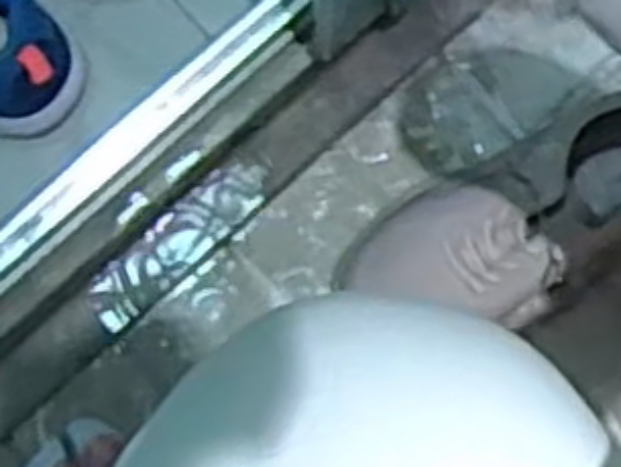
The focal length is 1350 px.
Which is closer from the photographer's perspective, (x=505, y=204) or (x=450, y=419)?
(x=450, y=419)

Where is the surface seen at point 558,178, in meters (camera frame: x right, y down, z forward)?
(0.145, -0.032, 0.786)

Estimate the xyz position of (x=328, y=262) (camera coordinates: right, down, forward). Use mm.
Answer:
(12, 18, 879)

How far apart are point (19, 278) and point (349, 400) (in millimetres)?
525

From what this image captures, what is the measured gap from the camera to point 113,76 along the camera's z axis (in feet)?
2.871

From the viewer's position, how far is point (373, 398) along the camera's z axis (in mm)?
345

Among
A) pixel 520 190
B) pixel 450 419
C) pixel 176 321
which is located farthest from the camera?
pixel 176 321

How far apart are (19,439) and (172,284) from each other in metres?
0.139

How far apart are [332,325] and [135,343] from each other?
50.7 centimetres

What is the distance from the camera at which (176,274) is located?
0.898 metres

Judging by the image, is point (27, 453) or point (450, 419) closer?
point (450, 419)

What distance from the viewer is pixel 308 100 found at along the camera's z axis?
2.964 ft

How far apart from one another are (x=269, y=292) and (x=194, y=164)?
9.6cm

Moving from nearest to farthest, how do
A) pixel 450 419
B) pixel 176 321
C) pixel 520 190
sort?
pixel 450 419, pixel 520 190, pixel 176 321

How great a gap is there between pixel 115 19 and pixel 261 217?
6.32 inches

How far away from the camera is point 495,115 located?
0.888 m

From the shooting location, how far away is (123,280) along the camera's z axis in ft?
2.923

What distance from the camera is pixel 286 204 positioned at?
89.2 centimetres

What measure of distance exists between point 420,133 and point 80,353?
267mm

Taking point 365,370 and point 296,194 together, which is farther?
point 296,194

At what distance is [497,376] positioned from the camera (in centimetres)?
36.1

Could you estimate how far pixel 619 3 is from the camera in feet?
1.498

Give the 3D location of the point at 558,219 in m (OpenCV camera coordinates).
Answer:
(0.150, -0.009, 0.816)
